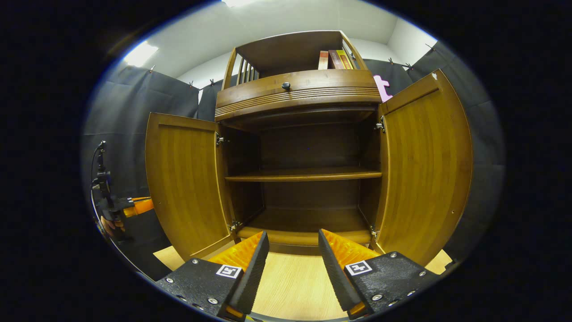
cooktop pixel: No cooktop in view.
